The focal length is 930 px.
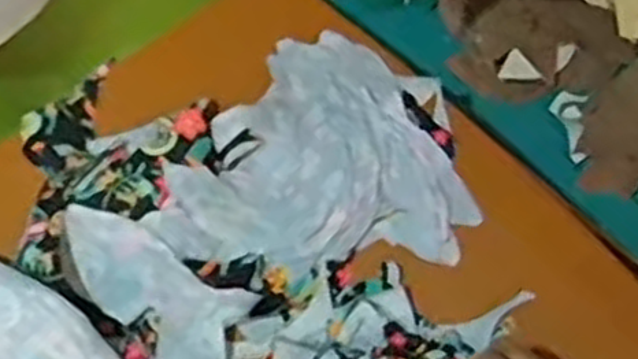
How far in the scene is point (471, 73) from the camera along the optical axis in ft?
2.644

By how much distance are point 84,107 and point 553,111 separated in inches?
15.11

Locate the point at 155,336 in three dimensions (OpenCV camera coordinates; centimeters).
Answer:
(-10.5, 10.2, 62.9)

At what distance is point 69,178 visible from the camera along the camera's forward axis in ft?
2.277

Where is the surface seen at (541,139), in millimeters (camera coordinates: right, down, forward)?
(191, -35, 781)

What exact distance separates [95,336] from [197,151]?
0.486 ft

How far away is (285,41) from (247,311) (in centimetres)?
22.1

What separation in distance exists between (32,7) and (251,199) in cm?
32.2

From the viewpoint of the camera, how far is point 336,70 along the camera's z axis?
0.711 m

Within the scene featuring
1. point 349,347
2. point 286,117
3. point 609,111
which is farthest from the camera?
point 609,111

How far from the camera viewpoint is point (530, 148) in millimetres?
784

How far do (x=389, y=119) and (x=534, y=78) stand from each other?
17.3 cm

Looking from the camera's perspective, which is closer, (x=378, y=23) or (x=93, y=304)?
(x=93, y=304)

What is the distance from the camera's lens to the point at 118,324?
2.094 ft

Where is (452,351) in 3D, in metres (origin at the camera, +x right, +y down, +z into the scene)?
(0.089, 0.114, 0.616)

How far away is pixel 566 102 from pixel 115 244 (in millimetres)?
390

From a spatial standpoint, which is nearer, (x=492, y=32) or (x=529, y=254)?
(x=529, y=254)

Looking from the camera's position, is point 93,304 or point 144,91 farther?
point 144,91

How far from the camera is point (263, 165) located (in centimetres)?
67.9

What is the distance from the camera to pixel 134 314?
0.645 m

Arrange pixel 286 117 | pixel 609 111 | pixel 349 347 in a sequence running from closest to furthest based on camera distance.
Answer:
pixel 349 347, pixel 286 117, pixel 609 111

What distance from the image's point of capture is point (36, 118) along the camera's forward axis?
726mm

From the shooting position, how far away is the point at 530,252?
65.9 centimetres
